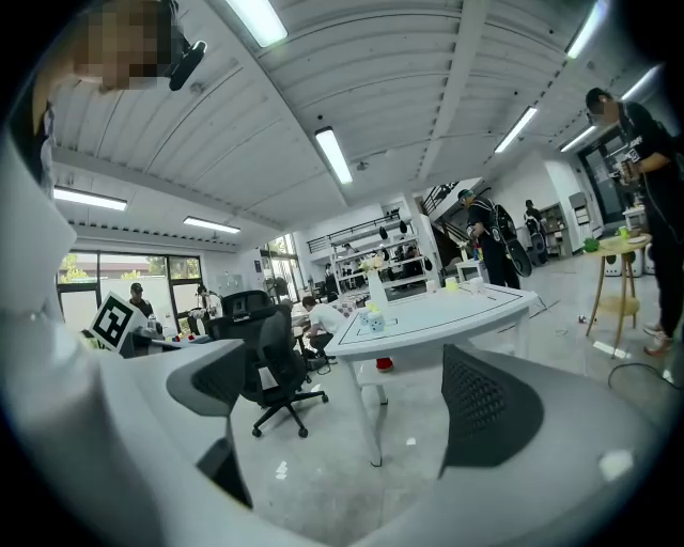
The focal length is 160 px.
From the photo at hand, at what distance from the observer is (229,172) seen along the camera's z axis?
1885 millimetres

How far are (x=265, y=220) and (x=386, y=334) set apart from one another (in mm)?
4024

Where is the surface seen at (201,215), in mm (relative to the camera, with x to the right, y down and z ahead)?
(-2755, -1002, 2486)

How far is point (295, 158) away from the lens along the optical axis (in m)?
2.090

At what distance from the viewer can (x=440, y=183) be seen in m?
3.440

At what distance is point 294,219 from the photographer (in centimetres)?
426.5

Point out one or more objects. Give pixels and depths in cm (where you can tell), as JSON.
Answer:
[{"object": "white table", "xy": [450, 311], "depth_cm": 55.2}, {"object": "black chair", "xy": [267, 359], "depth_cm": 86.8}, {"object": "person", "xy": [641, 149]}]

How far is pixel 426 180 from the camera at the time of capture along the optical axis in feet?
11.447

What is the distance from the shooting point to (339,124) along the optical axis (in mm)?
1683

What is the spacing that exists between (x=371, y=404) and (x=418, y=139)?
11.763 feet

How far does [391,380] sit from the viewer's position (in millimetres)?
558

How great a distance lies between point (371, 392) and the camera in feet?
3.857

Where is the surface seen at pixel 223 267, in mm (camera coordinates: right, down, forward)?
(-3583, 33, 4245)

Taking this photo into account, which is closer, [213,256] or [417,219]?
[417,219]

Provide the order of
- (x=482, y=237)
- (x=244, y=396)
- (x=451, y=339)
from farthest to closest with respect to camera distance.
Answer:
(x=482, y=237), (x=244, y=396), (x=451, y=339)

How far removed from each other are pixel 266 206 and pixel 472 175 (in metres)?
5.189

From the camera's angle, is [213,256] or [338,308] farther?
[213,256]

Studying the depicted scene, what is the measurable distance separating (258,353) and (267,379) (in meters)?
0.191
